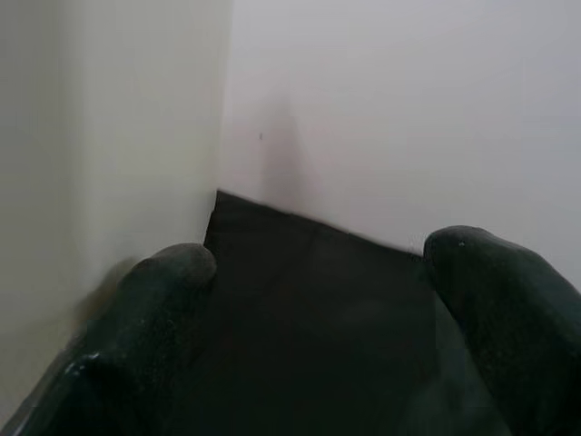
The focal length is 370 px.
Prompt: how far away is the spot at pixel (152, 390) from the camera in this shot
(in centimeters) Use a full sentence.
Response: The spot at pixel (152, 390) is at a depth of 6.6 centimeters.

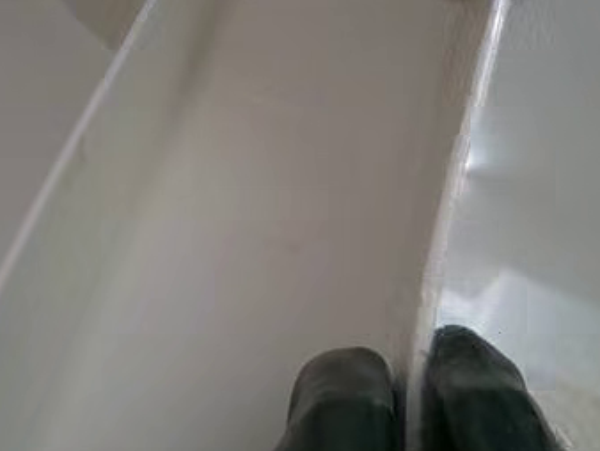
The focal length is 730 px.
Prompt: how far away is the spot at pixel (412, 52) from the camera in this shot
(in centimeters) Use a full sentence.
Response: The spot at pixel (412, 52) is at a depth of 18.5 centimeters.

